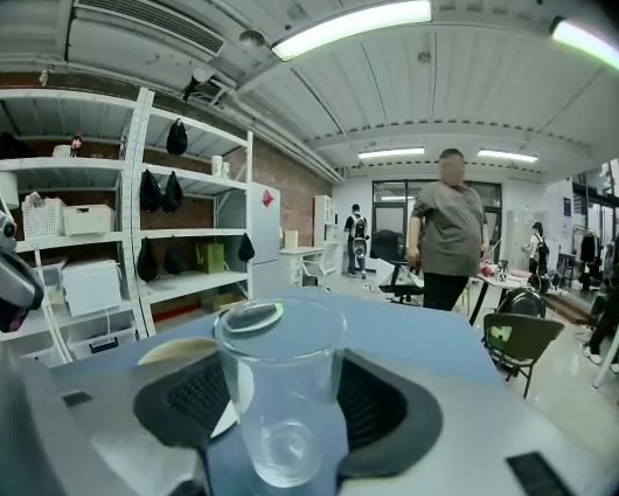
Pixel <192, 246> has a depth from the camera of 162 centimeters.
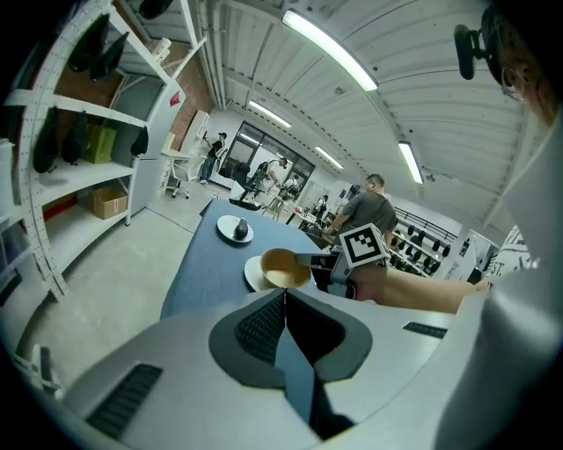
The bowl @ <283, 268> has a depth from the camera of 31 centimeters.
